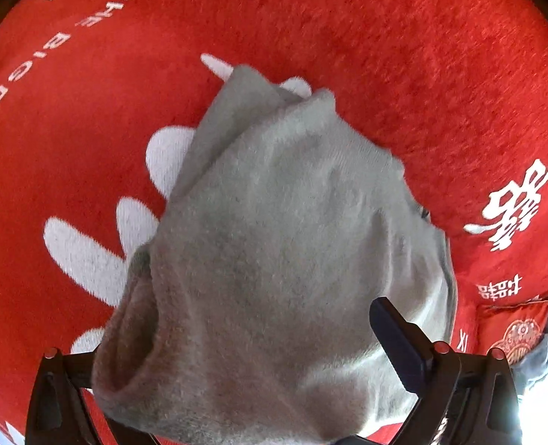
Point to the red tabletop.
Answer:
[421,69]

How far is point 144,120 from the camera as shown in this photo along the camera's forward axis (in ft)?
0.39

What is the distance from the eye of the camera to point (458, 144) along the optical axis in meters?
0.14

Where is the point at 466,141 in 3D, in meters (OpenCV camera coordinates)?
(0.156, -0.068, 0.133)

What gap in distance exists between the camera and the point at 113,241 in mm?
104

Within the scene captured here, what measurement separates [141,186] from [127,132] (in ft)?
0.12

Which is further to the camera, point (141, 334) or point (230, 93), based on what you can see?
point (230, 93)

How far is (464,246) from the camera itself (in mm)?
234

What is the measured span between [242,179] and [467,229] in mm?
265

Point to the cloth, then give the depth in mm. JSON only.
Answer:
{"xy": [282, 261], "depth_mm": 125}

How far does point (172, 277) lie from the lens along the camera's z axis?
94 millimetres

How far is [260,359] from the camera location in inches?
4.08

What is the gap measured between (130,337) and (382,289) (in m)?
0.15

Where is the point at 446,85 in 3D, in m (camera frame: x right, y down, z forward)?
(0.119, -0.097, 0.108)

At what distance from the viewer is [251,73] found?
14.5cm

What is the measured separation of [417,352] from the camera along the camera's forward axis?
6.3 cm

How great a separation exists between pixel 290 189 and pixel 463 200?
190 millimetres

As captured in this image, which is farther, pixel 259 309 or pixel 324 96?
pixel 324 96
